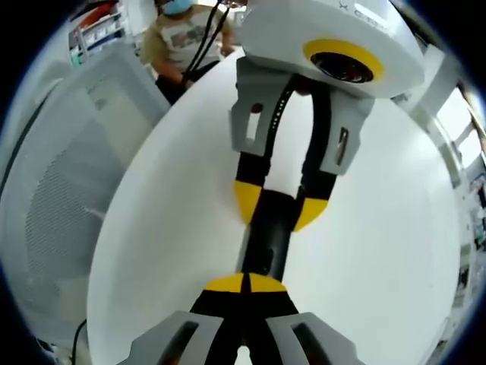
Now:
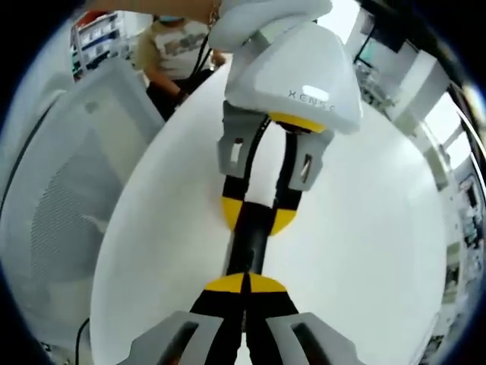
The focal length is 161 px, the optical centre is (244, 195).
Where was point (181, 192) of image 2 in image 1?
[188, 180]
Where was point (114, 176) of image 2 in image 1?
[116, 165]
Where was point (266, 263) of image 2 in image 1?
[288, 265]
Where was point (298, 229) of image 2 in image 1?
[323, 224]
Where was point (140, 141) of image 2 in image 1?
[145, 128]
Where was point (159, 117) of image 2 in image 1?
[167, 103]
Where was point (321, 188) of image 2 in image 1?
[346, 179]
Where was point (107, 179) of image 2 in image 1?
[108, 170]
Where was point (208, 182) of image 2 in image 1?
[219, 169]
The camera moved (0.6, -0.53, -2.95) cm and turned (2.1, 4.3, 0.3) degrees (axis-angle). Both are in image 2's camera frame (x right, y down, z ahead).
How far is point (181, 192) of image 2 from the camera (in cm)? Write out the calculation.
Match in image 1: (188, 180)
Lens distortion: small
Without the rotation = (188, 180) rotated by (-2.1, -4.3, -0.3) degrees = (174, 186)
Parallax in x = 174 - 181 = -7 px, too small to triangulate
Depth: about 19.7 cm
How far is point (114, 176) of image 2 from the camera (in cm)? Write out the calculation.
Match in image 1: (116, 165)
Lens distortion: too large to triangulate
Depth: about 20.3 cm
